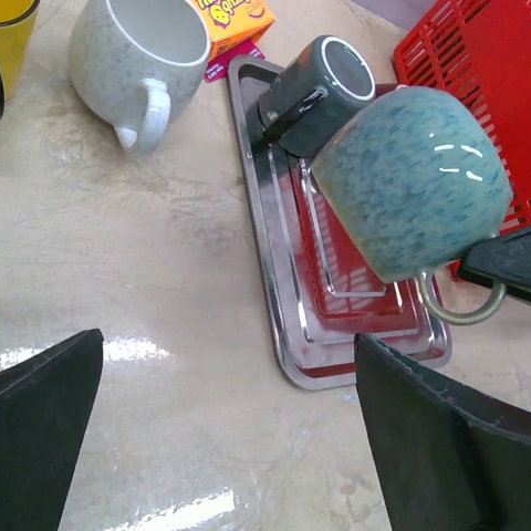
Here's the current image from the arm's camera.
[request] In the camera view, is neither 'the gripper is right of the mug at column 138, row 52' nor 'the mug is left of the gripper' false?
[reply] yes
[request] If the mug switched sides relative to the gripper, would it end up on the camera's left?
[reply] no
